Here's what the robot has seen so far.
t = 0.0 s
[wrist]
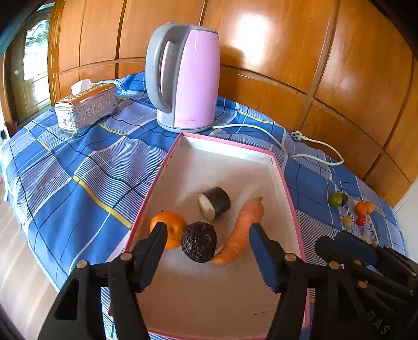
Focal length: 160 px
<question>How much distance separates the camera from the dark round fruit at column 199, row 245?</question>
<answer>0.140m.</answer>
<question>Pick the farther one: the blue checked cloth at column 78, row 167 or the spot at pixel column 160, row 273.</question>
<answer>The blue checked cloth at column 78, row 167.</answer>
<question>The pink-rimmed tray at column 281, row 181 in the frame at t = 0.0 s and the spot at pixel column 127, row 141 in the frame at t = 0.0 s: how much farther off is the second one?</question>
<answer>0.059m.</answer>
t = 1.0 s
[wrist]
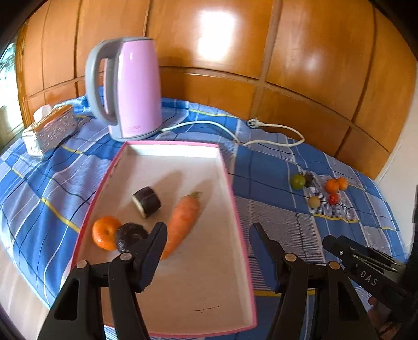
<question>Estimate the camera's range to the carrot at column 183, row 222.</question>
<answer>0.181m.</answer>
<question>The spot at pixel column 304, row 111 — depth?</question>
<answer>0.421m.</answer>
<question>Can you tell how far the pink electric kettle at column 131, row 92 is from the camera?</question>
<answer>0.261m.</answer>
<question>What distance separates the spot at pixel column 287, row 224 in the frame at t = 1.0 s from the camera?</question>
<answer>0.234m.</answer>
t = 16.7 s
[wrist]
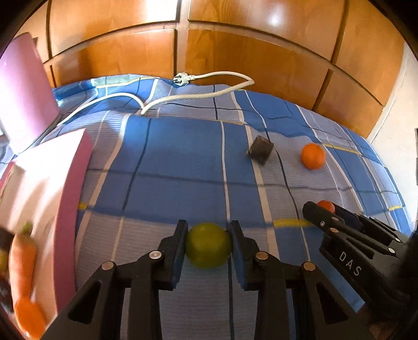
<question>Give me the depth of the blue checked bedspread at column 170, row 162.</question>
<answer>0.170m.</answer>
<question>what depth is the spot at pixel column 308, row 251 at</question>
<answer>0.123m.</answer>
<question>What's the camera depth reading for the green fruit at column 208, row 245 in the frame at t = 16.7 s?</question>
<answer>0.093m.</answer>
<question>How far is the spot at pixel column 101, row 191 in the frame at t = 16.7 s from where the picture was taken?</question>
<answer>0.136m.</answer>
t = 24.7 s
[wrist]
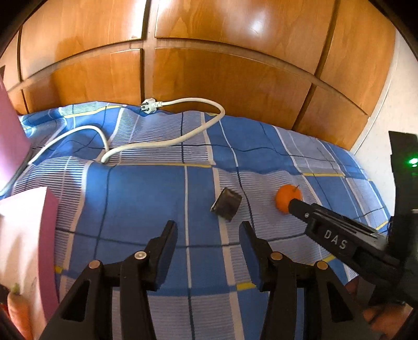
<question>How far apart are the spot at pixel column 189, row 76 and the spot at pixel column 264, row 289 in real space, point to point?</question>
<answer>0.335m.</answer>
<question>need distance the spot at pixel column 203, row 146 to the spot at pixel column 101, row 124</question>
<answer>0.213m.</answer>
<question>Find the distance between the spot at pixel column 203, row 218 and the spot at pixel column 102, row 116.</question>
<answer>0.282m.</answer>
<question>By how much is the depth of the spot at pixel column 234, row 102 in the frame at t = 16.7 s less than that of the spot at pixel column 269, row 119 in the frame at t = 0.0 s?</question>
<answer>0.181m.</answer>
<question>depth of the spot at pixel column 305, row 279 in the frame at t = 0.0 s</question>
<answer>0.056m.</answer>
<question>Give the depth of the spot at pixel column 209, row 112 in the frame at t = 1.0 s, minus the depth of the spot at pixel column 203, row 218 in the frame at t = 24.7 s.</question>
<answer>0.297m.</answer>
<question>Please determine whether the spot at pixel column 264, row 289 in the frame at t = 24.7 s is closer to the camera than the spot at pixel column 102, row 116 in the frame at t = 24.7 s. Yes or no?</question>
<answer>Yes.</answer>
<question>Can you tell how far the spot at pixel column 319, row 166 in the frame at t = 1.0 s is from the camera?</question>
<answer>0.388m.</answer>
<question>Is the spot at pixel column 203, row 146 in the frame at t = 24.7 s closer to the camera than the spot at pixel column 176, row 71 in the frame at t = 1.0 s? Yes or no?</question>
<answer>Yes.</answer>
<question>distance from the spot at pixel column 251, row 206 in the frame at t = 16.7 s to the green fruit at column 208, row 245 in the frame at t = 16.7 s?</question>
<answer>0.073m.</answer>
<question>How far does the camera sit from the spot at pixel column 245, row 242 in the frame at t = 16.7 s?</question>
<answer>0.090m.</answer>
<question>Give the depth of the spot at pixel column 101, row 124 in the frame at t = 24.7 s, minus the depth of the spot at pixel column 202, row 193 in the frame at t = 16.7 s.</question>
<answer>0.100m.</answer>
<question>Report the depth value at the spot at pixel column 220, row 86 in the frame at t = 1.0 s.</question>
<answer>0.428m.</answer>
